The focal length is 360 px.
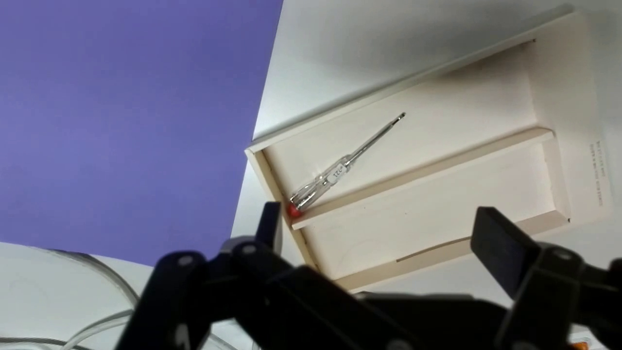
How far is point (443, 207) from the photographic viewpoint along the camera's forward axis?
35.5cm

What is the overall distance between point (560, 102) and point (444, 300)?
11.61 inches

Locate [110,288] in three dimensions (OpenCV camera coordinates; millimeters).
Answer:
(-228, 126, 402)

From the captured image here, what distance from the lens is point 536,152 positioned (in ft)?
1.11

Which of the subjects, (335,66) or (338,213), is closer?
(335,66)

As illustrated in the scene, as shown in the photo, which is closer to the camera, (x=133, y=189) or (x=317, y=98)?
(x=317, y=98)

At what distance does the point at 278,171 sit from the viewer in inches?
13.66

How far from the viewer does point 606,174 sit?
1.063ft

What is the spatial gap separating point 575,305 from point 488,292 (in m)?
0.35

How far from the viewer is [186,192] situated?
35.9 centimetres

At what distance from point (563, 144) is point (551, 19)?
0.11 m

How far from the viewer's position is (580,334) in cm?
40.8

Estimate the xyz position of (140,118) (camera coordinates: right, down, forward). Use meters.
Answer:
(-0.162, -0.055, 0.334)

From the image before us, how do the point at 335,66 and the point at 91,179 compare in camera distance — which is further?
the point at 91,179

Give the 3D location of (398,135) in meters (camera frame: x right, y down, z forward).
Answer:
(0.079, -0.039, 0.332)

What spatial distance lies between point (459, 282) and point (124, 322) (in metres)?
0.38

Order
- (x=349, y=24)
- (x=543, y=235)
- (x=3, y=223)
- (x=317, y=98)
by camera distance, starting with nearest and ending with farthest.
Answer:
(x=349, y=24)
(x=317, y=98)
(x=543, y=235)
(x=3, y=223)

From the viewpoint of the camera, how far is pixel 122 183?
35.7 centimetres

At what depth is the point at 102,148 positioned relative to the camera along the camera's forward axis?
0.34 metres

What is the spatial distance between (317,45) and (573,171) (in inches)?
10.18

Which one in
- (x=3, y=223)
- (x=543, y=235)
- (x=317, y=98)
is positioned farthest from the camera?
(x=3, y=223)

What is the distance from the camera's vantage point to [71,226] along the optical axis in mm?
374

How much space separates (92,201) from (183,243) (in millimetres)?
100
